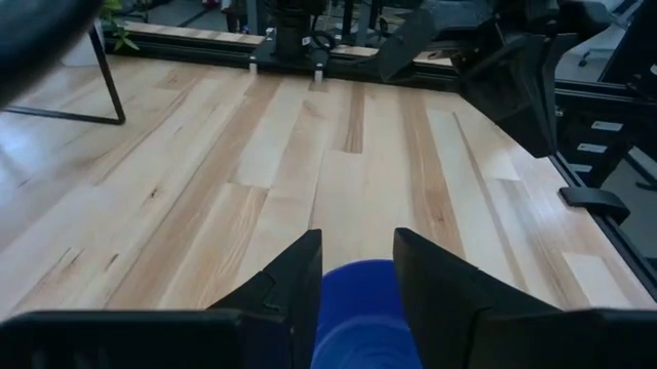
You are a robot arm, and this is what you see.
Relative to the jaws and in their own frame, the blue bowl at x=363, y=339 is 0.012 metres right, 0.116 metres down and 0.078 metres forward.
